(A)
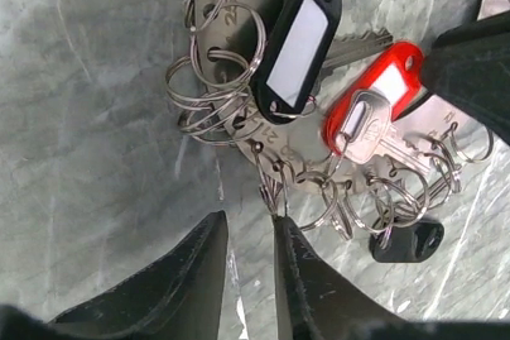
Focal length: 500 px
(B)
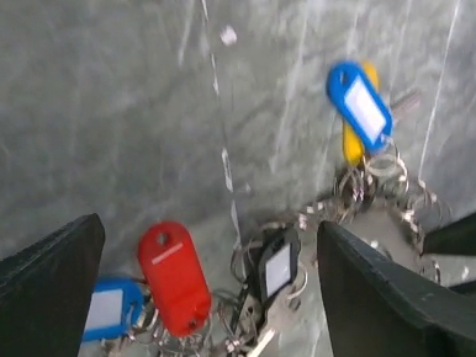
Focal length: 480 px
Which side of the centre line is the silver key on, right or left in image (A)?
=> Right
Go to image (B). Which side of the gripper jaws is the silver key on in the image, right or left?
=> Left
